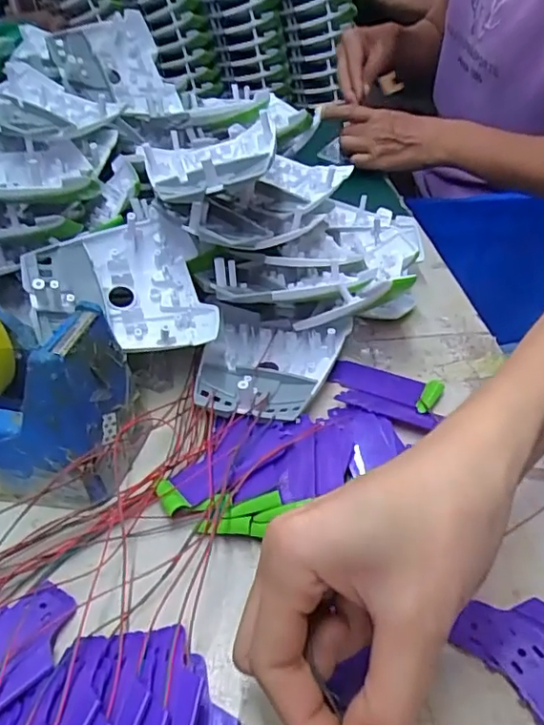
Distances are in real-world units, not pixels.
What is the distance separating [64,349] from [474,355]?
0.28m

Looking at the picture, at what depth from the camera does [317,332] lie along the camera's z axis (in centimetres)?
40.0

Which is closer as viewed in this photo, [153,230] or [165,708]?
[165,708]

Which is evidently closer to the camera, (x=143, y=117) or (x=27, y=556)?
(x=27, y=556)

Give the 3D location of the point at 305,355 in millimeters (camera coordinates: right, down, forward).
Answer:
(24, -5, 401)

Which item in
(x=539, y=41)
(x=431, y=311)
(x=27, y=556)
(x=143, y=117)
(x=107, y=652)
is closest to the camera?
(x=107, y=652)

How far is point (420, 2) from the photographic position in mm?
1112

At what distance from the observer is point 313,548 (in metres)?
0.19

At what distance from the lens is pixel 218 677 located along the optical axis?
0.24 m

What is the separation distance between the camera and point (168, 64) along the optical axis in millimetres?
886

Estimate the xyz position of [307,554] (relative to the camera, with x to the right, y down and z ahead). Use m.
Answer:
(0.012, 0.063, 0.187)

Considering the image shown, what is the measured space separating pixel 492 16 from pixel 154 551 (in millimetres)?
716

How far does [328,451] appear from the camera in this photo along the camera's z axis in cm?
32.1

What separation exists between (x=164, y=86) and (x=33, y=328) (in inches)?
12.58

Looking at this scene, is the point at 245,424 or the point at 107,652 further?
the point at 245,424

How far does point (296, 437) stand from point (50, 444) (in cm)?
13.1

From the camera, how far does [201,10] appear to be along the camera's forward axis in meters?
0.84

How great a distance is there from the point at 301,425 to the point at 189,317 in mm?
103

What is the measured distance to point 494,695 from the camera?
0.23 metres

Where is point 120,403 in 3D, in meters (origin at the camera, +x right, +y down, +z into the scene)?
(-0.084, 0.023, 0.317)

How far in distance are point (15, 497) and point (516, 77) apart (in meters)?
0.68

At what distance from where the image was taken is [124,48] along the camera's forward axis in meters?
0.54

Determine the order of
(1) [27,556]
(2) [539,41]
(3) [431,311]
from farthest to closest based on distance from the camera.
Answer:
1. (2) [539,41]
2. (3) [431,311]
3. (1) [27,556]
